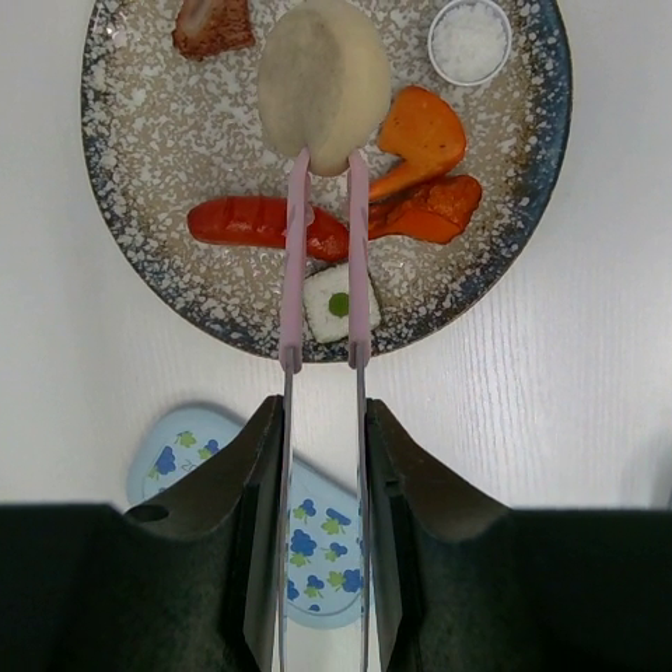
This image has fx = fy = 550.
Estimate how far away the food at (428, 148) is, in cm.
30.1
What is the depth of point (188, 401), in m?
0.358
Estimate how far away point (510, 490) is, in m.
0.350
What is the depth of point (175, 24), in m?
0.307
